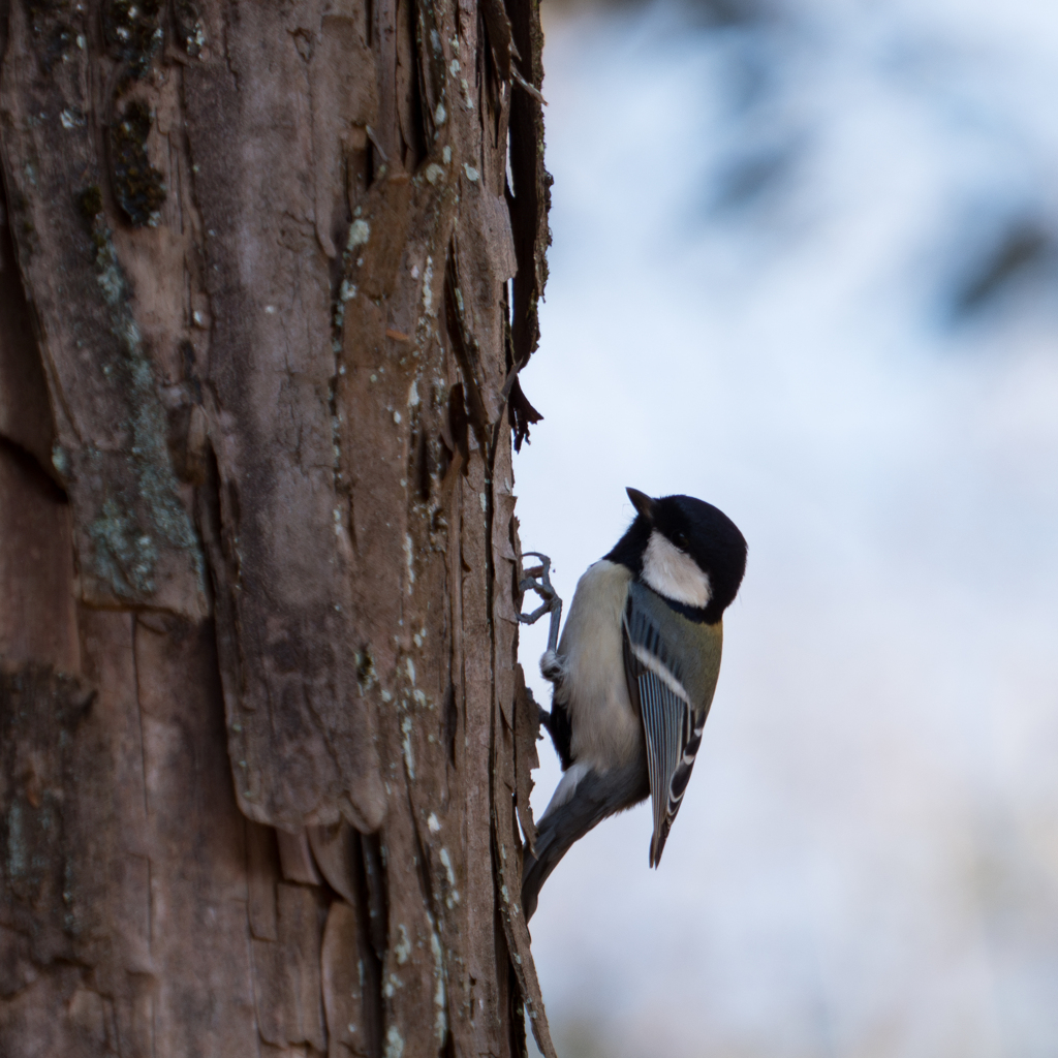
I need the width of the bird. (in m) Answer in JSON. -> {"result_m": 0.053}
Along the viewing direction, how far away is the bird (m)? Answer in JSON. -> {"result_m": 0.427}
